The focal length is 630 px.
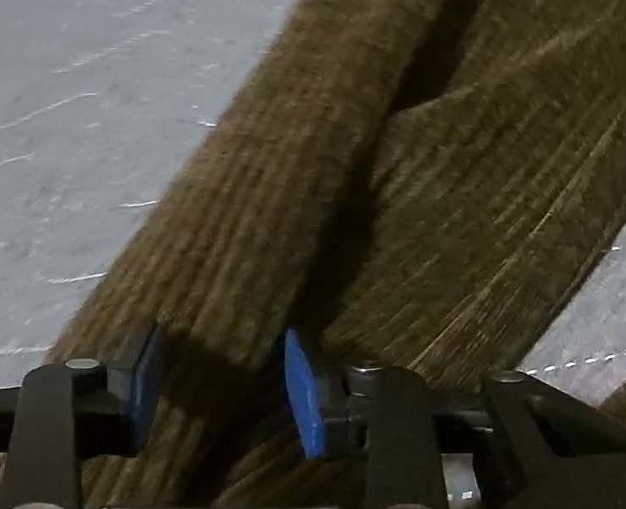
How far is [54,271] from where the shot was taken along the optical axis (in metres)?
0.273

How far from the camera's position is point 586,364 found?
15.6 centimetres

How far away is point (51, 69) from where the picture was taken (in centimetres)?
36.9

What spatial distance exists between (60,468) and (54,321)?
0.207 meters

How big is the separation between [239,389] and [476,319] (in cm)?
5.9

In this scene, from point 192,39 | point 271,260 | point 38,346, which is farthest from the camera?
point 192,39

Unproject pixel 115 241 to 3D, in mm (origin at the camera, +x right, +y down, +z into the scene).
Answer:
(-85, -5, 264)

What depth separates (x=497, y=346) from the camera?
0.150 metres

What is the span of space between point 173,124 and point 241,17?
2.76 inches

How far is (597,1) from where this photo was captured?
0.203m

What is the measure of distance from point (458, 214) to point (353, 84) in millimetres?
46

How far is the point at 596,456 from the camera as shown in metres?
0.070

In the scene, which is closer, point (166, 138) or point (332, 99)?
point (332, 99)

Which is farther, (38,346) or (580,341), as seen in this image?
(38,346)

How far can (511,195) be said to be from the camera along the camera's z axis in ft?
0.574

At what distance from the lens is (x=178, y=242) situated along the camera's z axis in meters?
0.144

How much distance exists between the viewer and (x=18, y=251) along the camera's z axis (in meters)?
0.292

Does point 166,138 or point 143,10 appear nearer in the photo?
point 166,138

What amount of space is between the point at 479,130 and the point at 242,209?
83 millimetres

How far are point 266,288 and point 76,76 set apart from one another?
271 millimetres

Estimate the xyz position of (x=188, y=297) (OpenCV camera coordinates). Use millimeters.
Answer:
(-27, 10, 137)

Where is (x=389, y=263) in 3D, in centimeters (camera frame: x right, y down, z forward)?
(2.0, 0.2, 16.0)

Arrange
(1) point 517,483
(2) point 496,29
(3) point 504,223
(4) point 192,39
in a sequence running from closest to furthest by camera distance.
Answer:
(1) point 517,483 → (3) point 504,223 → (2) point 496,29 → (4) point 192,39
